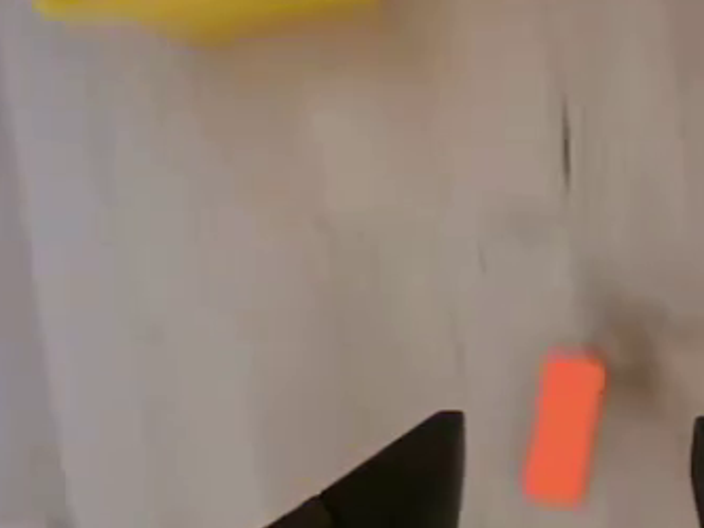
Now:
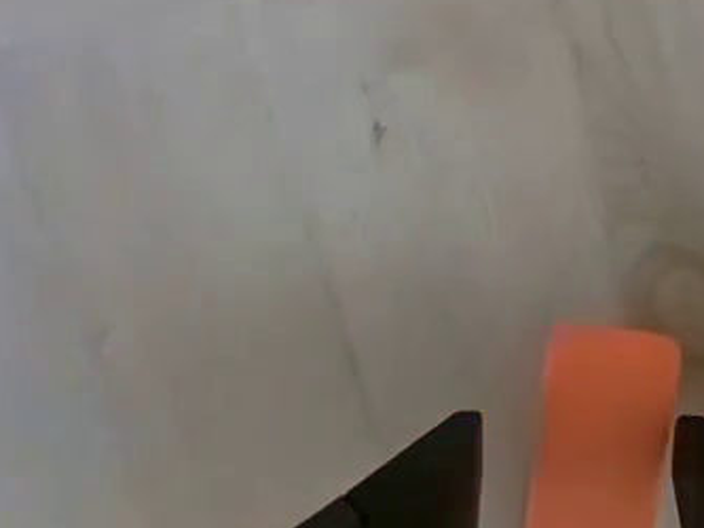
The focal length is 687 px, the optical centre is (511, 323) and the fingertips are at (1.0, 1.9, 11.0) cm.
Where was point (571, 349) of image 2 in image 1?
[558, 373]
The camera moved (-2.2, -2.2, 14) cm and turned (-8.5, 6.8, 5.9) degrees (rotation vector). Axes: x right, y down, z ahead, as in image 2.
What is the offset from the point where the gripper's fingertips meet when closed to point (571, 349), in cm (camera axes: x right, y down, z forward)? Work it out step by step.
In image 1: (558, 373)
Lens distortion: small
Without the rotation = (558, 373) rotated by (8.5, -6.8, -5.9) degrees = (476, 270)
Parallax in x = 476 - 571 = -95 px
Pixels from centre = 476 - 511 = -35 px
Depth = (focal length · move right - pixels from centre · move ahead) / parallax = (687 · (-2.2) - (-35) · 14) / (-95) = (-1511.4 - (-490)) / (-95) = -1021.4 / (-95) = 10.8 cm
Right of the camera = (x - centre x) · depth / focal length = (571 - 511) · 10.8 / 687 = 0.9 cm
Down from the camera = (y - centre y) · depth / focal length = (349 - 323) · 10.8 / 687 = 0.4 cm
From the fingertips = (right, down, depth) - fingertips = (0.9, 0.4, 10.8) - (1.0, 1.9, 11.0) = (-0.1, -1.5, -0.2) cm
If I closed now, would that point be between the fingertips? maybe
